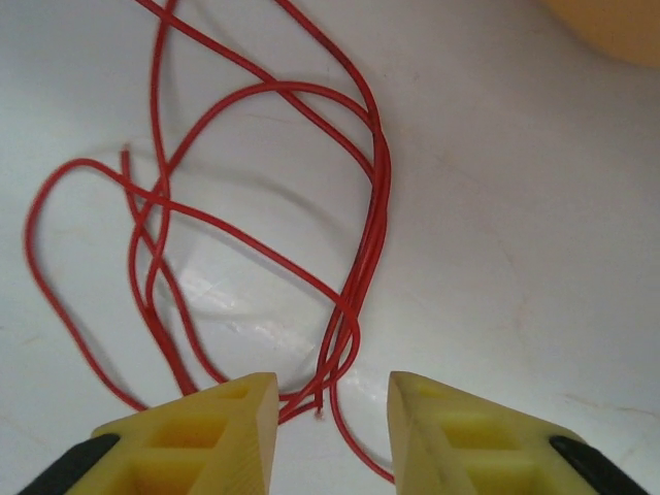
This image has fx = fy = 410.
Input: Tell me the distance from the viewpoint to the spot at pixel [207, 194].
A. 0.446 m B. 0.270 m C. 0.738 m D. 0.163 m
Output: D
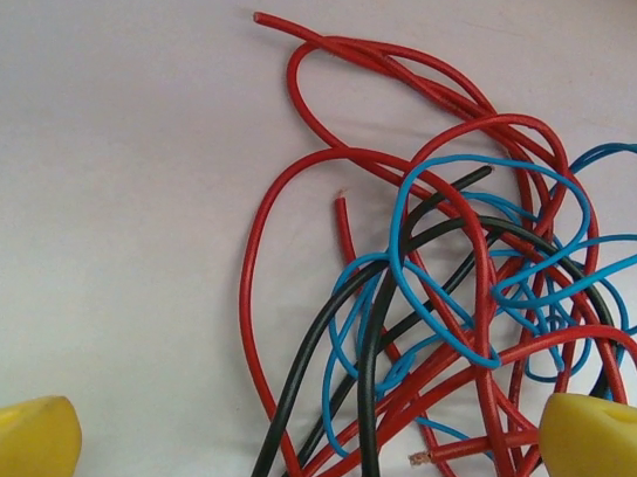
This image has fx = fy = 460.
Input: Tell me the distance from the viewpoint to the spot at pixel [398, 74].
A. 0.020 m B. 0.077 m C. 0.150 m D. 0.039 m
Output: C
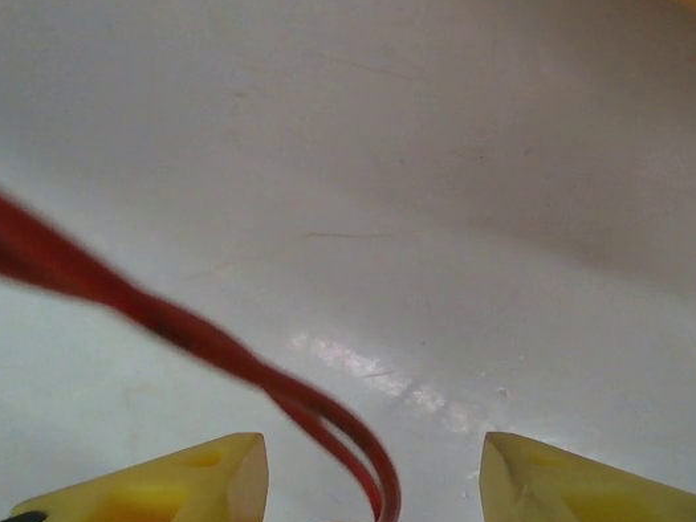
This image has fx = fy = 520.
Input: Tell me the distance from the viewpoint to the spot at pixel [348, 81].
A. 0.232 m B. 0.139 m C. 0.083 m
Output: B
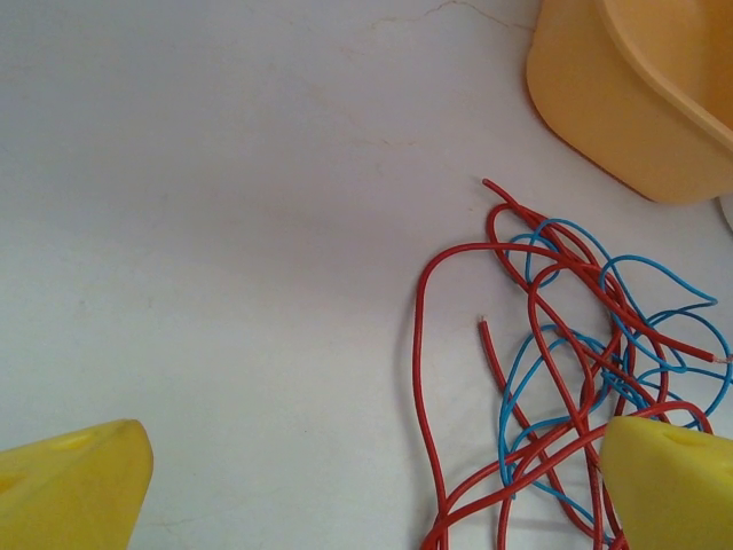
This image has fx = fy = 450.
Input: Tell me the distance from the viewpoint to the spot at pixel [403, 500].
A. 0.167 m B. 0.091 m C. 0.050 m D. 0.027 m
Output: A
